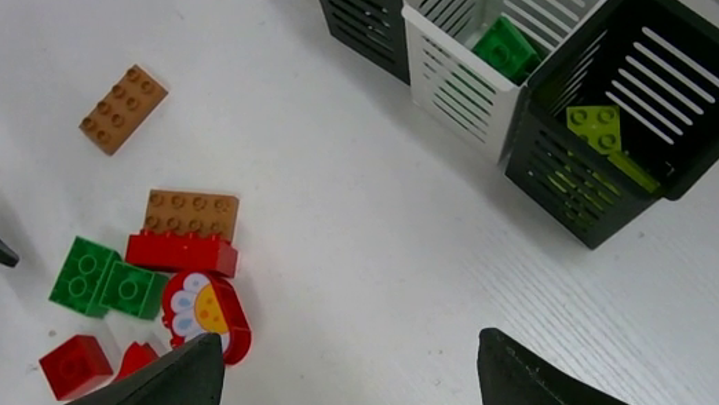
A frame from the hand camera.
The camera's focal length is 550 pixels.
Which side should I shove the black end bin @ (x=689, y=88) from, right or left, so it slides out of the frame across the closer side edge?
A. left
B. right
A.

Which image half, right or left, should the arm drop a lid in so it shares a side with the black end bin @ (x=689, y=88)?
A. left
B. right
B.

